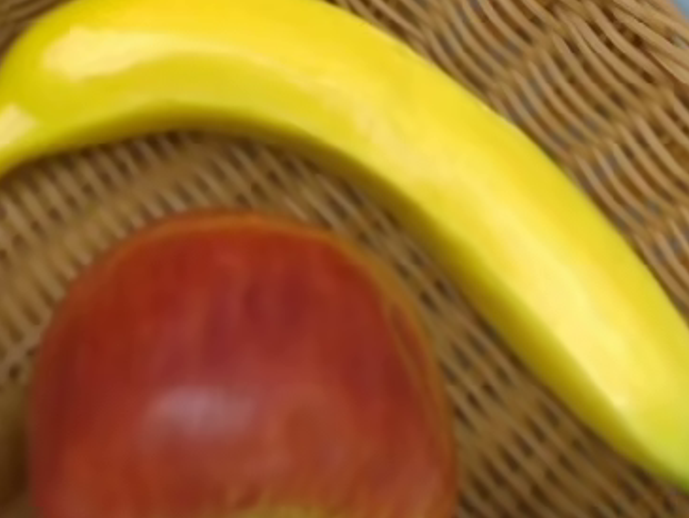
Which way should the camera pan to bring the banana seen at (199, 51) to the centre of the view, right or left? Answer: Left.
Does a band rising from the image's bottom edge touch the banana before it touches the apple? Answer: No.
